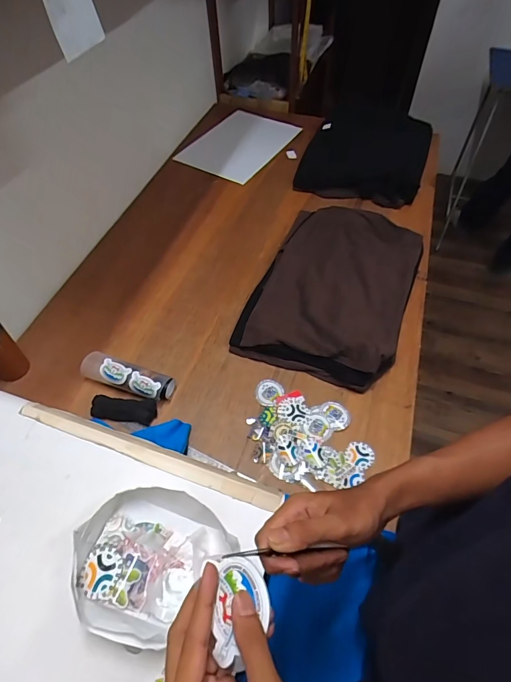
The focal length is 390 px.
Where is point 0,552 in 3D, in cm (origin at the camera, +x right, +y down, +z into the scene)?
(-33.0, 27.4, 49.8)

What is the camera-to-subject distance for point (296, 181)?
1307mm

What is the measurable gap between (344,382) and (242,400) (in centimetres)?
21.9

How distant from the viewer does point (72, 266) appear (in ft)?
3.85

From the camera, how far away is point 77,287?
96.7 centimetres

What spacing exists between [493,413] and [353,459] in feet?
3.95

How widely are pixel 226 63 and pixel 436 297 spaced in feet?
4.93

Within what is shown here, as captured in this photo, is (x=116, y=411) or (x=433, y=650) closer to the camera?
(x=433, y=650)

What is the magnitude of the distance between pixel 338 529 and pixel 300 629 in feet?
1.28

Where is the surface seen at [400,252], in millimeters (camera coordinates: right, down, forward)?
(373, -229, 995)

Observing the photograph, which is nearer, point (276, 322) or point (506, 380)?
point (276, 322)

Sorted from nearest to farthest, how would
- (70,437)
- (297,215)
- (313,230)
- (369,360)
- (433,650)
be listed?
(433,650)
(70,437)
(369,360)
(313,230)
(297,215)

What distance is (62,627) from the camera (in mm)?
460

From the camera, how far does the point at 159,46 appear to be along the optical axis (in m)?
1.22

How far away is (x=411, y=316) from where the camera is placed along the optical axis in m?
0.93

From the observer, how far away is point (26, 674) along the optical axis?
435 millimetres

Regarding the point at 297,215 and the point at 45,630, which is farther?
the point at 297,215

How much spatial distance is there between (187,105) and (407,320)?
115.9 centimetres

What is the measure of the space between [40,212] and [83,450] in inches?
29.96

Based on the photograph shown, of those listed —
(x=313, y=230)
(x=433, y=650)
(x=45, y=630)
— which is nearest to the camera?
(x=433, y=650)

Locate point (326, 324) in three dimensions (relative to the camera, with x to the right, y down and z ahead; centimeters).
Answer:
(16.1, -3.7, 86.6)

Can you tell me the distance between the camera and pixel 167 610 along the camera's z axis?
44.8 centimetres

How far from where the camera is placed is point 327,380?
829 mm
